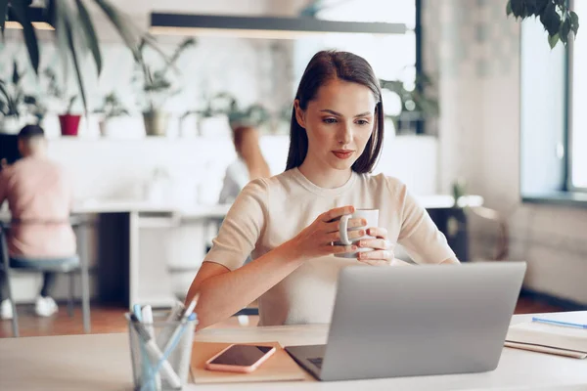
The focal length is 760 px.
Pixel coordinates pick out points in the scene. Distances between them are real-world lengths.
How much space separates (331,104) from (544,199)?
3888 millimetres

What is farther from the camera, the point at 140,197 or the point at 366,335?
the point at 140,197

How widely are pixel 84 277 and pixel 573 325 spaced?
10.9 ft

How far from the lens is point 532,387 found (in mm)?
1093

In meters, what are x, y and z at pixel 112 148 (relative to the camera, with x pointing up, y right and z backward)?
(0.33, -1.25, -5.29)

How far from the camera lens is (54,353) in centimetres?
127

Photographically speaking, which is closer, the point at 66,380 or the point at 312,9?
the point at 66,380

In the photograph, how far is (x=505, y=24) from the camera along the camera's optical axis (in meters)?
5.60

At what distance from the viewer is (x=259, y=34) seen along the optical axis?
5363 mm

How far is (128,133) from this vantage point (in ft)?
17.7

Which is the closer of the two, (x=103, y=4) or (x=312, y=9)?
(x=103, y=4)

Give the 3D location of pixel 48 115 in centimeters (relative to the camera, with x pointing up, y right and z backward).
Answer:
(60, -183, -569)

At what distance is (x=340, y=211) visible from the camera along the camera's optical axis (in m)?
1.36

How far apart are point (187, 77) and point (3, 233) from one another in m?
4.09

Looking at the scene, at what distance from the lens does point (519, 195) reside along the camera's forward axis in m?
5.50

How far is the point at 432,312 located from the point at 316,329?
447 millimetres

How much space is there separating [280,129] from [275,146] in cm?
15

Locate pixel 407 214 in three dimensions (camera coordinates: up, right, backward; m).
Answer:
(-0.05, 0.27, -1.81)

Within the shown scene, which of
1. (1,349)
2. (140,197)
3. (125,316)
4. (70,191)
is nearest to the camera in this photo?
(125,316)

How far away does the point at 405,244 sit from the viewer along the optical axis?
1.84 meters

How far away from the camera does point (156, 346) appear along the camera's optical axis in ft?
3.33

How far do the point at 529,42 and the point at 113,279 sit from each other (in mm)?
3396

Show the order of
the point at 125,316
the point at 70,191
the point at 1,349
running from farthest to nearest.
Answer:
the point at 70,191
the point at 1,349
the point at 125,316
